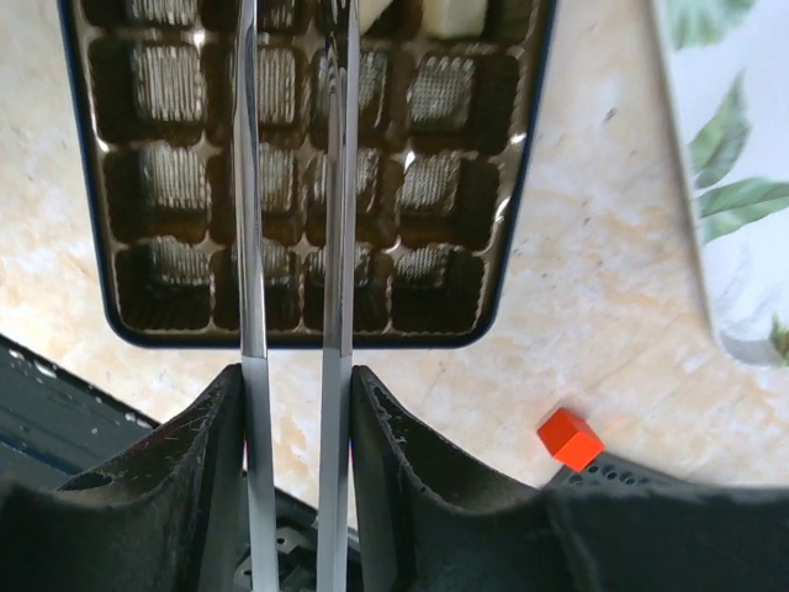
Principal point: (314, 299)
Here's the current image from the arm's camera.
Input: from the fingertips to the brown cell insert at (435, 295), what's the x, y, z offset in cm? axes are x right, y down, z forward.
Output: [6.4, -2.3, 11.5]
